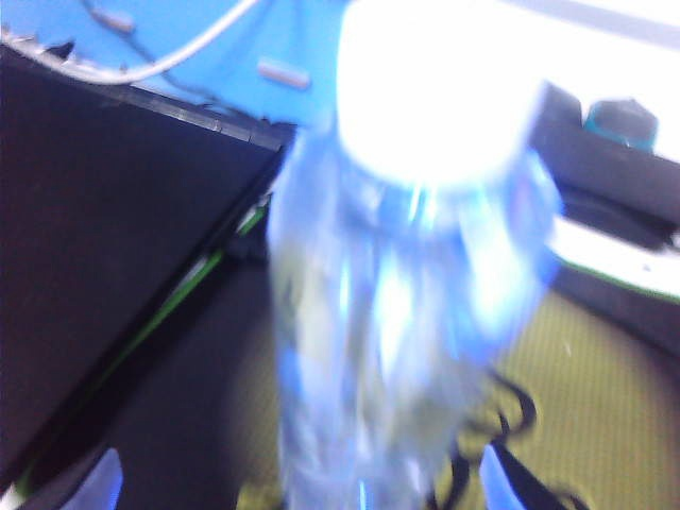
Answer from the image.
What is the distance between the camera and the surface at (583, 120) (cm)? 39.1 centimeters
The surface at (251, 198) closer than 70 centimeters to the lens? yep
Looking at this photo, what's the depth of the surface at (49, 474) (cm)? 18.9 centimeters
Let me know the depth of the surface at (151, 339). [cm] 24.0 centimeters
Distance of the surface at (35, 272) from the lens (cm)? 23.4 centimeters
Is it the case that the surface at (559, 83) is closer to the camera than the surface at (587, 355)? nope
How far is the surface at (587, 355) to the surface at (49, 474) (cm)? 25.4 centimeters
